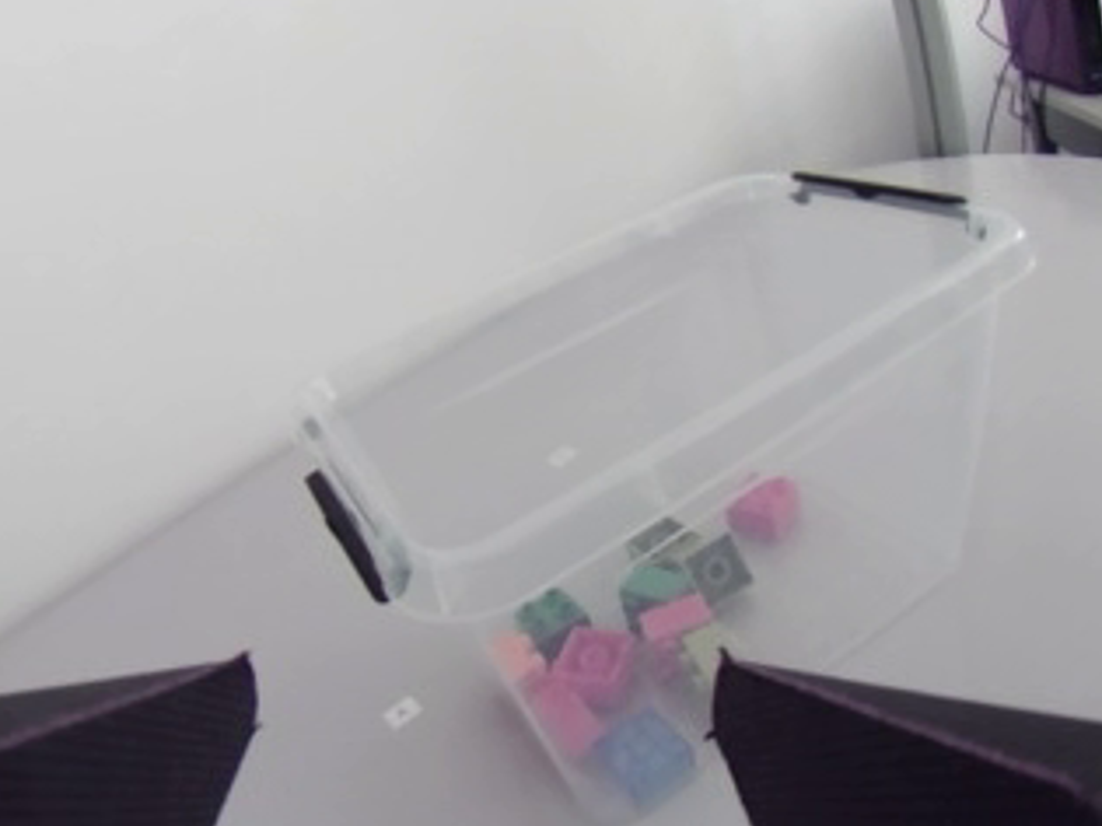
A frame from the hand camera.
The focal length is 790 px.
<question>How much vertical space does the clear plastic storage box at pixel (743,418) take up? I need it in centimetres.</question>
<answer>17.7</answer>
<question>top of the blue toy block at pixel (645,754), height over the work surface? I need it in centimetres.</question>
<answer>5.1</answer>
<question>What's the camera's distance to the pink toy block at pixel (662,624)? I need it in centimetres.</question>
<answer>26.5</answer>
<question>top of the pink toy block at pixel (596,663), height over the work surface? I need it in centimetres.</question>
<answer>11.3</answer>
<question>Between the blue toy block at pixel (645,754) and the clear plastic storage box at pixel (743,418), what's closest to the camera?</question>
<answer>clear plastic storage box</answer>
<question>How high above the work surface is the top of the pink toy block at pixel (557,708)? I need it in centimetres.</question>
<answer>9.9</answer>
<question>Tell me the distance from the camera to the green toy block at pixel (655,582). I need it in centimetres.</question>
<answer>25.3</answer>
